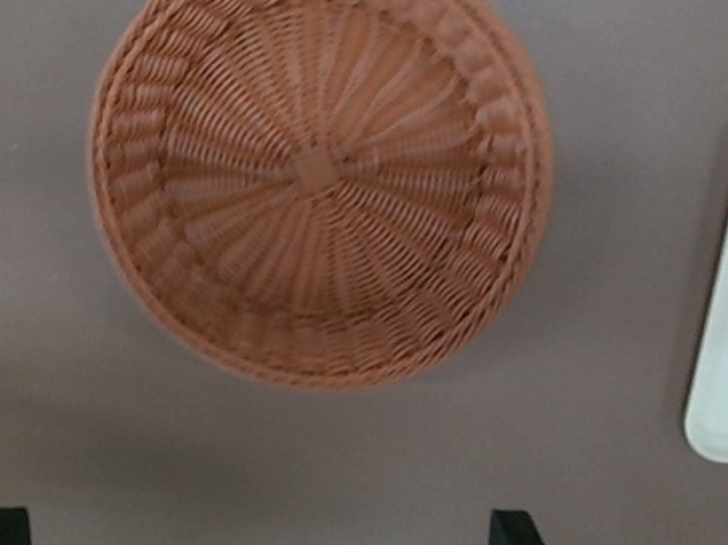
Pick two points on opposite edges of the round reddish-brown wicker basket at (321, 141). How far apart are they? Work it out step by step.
True size ≈ 28.9 cm
Opposite edges: (91, 160), (552, 160)
Size in pixels = 552 - 91 = 461 px
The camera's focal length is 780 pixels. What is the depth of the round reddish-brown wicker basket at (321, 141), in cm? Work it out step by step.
Distance from the camera = focal length × true size / size in pixels = 780 × 28.9 / 461 = 48.9 cm
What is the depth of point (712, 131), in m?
0.513
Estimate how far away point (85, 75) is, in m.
0.535
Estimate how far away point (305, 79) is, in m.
0.513
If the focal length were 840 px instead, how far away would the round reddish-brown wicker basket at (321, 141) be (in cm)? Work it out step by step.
Distance from the camera = focal length × true size / size in pixels = 840 × 28.9 / 461 = 52.7 cm
